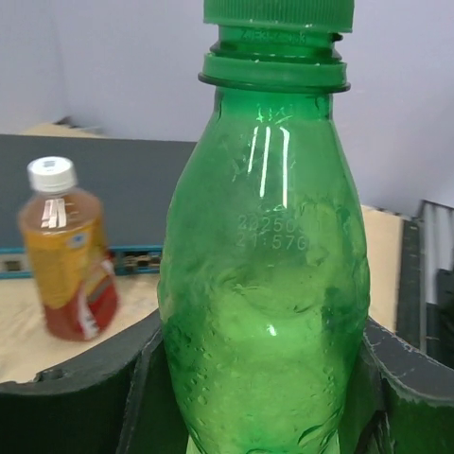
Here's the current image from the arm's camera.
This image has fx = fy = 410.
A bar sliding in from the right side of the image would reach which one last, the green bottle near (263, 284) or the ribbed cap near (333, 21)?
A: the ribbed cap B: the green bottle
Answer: B
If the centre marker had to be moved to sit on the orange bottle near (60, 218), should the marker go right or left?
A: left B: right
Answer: A
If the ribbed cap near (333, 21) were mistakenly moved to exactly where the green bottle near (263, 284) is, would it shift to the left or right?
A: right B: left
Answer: B
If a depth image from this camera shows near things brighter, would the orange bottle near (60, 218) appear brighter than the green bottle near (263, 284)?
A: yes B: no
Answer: B
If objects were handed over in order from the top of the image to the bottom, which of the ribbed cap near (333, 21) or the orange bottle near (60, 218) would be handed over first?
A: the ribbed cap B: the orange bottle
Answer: A
